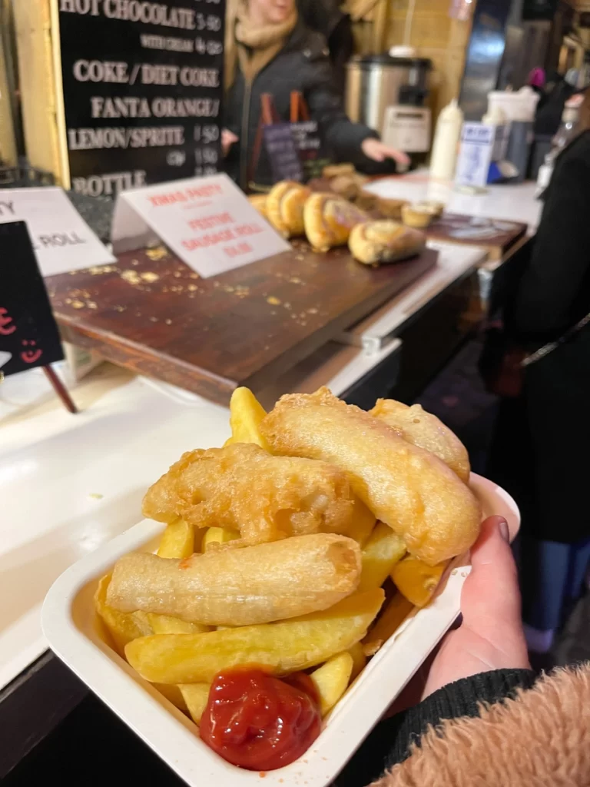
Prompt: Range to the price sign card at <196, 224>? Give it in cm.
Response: 108.8 cm.

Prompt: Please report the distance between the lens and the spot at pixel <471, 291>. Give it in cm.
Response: 125.5 cm.

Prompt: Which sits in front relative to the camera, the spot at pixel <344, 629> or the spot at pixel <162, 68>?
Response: The spot at pixel <344, 629>.

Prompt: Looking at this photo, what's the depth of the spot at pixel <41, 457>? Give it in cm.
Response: 82.3 cm.

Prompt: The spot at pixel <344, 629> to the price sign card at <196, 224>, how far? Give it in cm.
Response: 60.5 cm.

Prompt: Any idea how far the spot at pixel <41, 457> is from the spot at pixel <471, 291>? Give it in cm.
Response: 68.6 cm.

